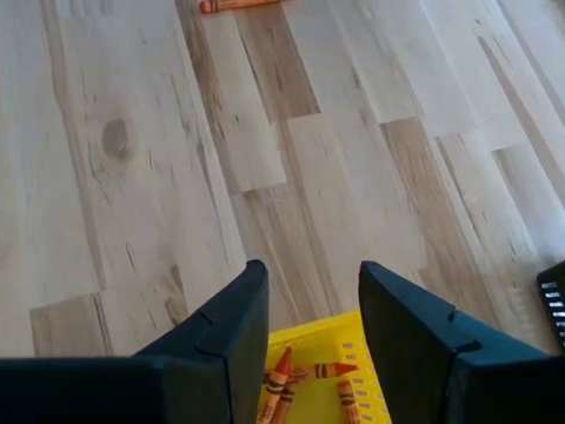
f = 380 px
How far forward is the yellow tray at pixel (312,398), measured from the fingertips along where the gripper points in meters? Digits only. 0.082
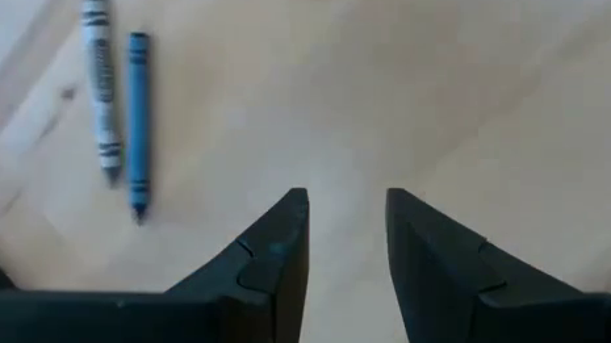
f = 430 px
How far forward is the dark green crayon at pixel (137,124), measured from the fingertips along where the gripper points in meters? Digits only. 0.090
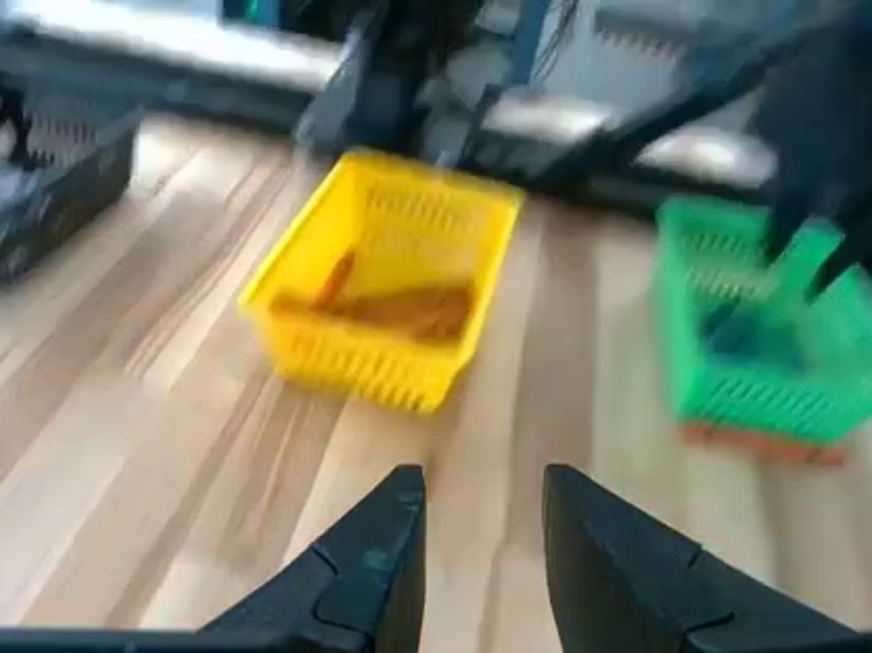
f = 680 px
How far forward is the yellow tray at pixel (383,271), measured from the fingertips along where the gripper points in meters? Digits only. 0.341
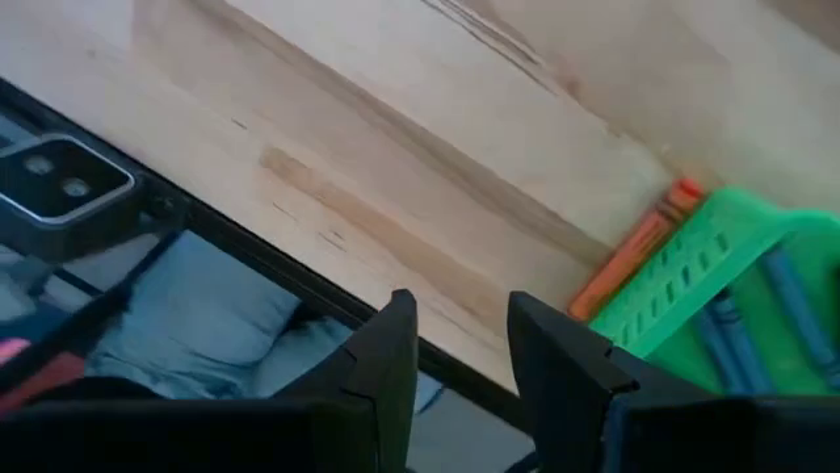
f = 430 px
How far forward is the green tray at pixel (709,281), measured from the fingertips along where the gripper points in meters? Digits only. 0.006
